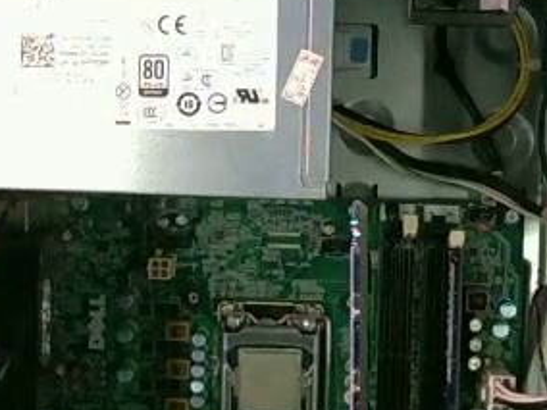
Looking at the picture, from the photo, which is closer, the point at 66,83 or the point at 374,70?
the point at 66,83

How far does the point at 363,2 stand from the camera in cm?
36.2

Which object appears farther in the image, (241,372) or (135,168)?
(241,372)

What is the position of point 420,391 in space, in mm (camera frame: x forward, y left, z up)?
(357, -69, -87)

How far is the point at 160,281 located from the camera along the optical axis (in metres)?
0.369

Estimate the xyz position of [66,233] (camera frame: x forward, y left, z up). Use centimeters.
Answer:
(36.0, 9.6, -1.3)

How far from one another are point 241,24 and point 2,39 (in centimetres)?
7.0

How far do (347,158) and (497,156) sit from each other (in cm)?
7.2

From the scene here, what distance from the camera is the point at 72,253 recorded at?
0.371 metres

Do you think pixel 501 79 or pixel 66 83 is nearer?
pixel 66 83

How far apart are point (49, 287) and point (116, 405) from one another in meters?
0.065

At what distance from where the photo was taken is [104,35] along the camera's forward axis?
22.0 centimetres

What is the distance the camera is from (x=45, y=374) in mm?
375

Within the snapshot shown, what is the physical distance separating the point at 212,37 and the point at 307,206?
0.155m

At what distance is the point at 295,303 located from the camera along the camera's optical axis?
0.363 meters

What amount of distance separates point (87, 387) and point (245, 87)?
0.703ft

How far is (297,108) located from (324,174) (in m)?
0.020

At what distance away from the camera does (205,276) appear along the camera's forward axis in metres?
0.367

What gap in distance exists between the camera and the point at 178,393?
1.218ft

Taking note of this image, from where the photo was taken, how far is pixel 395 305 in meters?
0.356

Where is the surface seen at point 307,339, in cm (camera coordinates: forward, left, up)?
(36.1, -1.6, -6.3)
